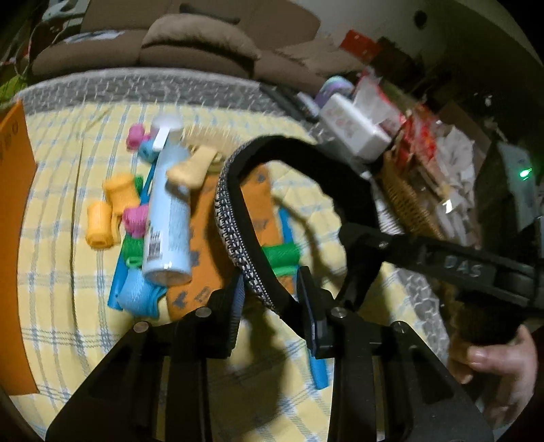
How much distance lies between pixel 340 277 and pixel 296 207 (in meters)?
0.102

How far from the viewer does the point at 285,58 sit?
109.7cm

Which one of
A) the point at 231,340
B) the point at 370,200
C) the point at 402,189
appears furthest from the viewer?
the point at 402,189

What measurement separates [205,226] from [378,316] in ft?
0.738

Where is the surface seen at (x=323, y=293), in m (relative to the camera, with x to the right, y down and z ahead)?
(0.025, 0.035, 0.092)

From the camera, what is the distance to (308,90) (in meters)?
1.068

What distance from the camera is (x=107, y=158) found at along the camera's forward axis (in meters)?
0.181

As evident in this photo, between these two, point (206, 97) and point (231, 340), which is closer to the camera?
point (231, 340)

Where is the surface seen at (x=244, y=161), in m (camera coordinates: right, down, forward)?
(-0.017, -0.039, 0.139)

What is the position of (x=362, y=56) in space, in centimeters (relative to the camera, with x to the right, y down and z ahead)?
(89.5, -157.5, 143.5)

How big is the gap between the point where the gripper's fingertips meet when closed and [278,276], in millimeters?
37

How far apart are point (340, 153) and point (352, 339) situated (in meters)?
0.424

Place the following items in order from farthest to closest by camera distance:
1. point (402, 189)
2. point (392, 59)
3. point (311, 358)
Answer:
1. point (392, 59)
2. point (402, 189)
3. point (311, 358)

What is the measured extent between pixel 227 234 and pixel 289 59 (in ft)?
4.806

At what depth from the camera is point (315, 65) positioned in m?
1.061

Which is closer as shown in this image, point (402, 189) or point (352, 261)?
point (352, 261)

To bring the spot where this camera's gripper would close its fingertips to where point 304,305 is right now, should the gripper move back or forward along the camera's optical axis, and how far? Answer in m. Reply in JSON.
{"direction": "back", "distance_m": 0.042}

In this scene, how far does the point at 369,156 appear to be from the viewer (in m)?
0.447

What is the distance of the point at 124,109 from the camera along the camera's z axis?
9.27 inches

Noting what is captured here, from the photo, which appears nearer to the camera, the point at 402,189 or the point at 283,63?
the point at 402,189

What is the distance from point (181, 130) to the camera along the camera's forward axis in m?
0.230

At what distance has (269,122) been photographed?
1.232 feet

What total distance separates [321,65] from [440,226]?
124.8 cm

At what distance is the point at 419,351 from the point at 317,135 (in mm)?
459

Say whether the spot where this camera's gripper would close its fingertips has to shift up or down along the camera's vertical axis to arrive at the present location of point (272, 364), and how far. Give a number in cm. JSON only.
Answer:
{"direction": "down", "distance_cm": 8.4}

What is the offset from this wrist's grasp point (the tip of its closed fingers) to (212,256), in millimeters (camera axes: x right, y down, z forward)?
(-44, -6, 23)

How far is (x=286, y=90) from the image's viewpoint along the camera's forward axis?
522mm
